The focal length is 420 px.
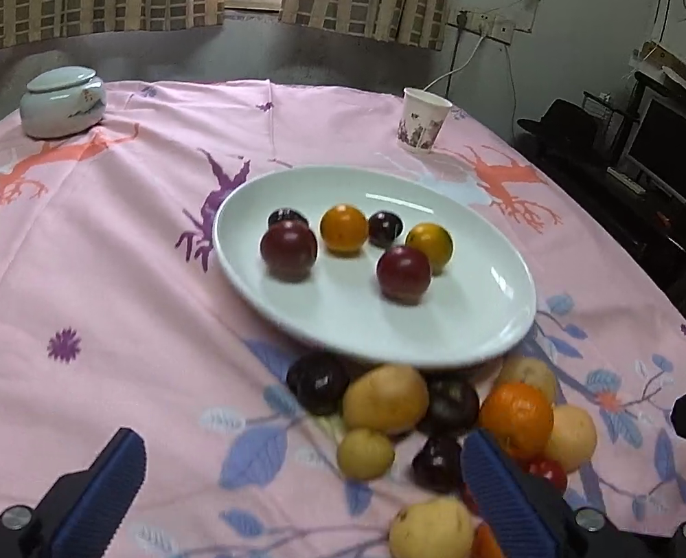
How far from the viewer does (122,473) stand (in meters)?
0.09

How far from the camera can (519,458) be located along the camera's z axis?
0.674 ft

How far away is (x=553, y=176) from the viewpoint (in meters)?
1.23

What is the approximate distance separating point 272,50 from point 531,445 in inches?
47.98

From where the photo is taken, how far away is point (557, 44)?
1.24 meters

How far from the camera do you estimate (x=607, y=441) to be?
24.5 centimetres

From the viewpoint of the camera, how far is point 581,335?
33.7 centimetres

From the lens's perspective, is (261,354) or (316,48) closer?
(261,354)

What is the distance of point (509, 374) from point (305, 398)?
0.13 m

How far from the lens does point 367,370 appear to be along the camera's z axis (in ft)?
0.78

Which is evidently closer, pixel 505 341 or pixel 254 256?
pixel 505 341

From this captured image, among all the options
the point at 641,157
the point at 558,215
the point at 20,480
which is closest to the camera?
the point at 20,480

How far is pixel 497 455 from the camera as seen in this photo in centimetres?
9.6

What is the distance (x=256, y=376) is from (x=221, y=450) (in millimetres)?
51

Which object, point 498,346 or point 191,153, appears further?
point 191,153

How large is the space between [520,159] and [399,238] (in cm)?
39.2

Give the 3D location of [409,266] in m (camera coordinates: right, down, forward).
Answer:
(0.047, -0.009, 0.296)

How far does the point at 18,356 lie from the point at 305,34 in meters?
1.18

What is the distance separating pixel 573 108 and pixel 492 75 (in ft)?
0.99

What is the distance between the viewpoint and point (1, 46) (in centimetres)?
75.7

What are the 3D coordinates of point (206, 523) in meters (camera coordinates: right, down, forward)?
(-0.062, 0.114, 0.166)

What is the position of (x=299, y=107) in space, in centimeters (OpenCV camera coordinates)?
(-6.7, -28.5, 65.8)

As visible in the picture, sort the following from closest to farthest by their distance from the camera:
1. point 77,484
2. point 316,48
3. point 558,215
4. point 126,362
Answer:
point 77,484 < point 126,362 < point 558,215 < point 316,48
